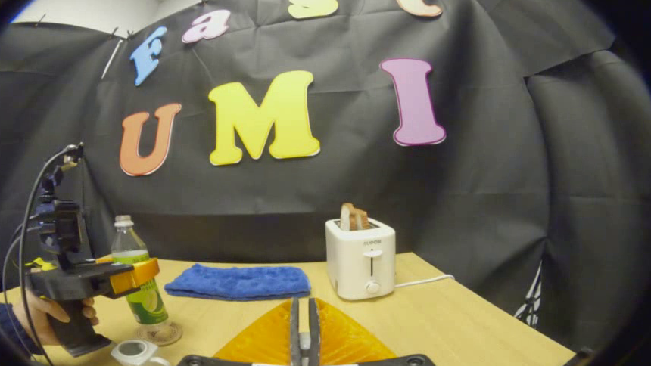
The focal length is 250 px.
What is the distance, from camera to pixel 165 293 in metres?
0.441

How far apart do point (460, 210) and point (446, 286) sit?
0.271m

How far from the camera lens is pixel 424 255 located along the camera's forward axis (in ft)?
2.146

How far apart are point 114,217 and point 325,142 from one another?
0.918 m

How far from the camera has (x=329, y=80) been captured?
698 millimetres

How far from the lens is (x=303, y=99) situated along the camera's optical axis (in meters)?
0.701

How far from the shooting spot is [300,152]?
2.253 feet

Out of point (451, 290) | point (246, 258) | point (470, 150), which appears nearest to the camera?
point (451, 290)

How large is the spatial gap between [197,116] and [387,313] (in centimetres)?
85.7

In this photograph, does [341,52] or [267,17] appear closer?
[341,52]

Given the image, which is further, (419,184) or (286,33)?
(286,33)

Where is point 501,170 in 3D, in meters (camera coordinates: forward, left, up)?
(0.571, -0.512, 0.047)

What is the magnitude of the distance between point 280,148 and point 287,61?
0.362m

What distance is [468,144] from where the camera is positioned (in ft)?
1.960

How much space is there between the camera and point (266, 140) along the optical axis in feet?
2.316

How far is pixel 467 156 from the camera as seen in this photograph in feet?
1.971

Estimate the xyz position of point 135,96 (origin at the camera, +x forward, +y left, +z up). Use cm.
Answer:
(79.1, 84.8, 46.6)
